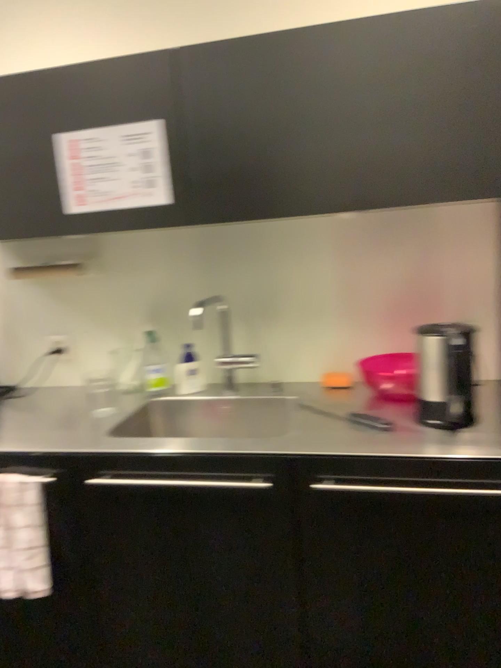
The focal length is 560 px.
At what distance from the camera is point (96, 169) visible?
5.06 ft

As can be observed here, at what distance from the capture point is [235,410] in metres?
1.75

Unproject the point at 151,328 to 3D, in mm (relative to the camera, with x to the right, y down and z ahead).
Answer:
(-342, 7, 1953)

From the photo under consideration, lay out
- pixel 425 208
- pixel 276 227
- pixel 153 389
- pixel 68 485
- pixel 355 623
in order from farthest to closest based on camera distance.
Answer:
pixel 153 389
pixel 276 227
pixel 425 208
pixel 68 485
pixel 355 623

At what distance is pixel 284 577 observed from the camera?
53.3 inches

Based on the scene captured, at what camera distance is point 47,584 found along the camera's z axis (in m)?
1.47

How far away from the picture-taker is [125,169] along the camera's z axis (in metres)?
1.54

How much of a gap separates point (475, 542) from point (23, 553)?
111 cm

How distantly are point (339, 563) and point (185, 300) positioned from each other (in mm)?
981

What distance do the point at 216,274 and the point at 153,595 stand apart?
980 millimetres

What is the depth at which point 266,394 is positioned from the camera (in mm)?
1836

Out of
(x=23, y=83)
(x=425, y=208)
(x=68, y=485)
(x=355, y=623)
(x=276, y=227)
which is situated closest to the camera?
(x=355, y=623)

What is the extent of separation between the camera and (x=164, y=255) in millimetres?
1915

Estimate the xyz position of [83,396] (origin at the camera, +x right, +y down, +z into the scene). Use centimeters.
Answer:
(-62, 26, 209)

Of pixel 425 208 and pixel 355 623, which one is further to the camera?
pixel 425 208

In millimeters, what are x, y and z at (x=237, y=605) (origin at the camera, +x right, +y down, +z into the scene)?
(-30, 695, 1396)

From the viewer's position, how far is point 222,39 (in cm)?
163

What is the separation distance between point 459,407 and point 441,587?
410 millimetres

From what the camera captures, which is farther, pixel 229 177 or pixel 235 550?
pixel 229 177

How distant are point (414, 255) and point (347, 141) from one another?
502 mm

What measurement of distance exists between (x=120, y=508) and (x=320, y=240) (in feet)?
3.27

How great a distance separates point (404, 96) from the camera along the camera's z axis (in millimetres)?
1335

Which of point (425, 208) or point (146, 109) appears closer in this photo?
point (146, 109)
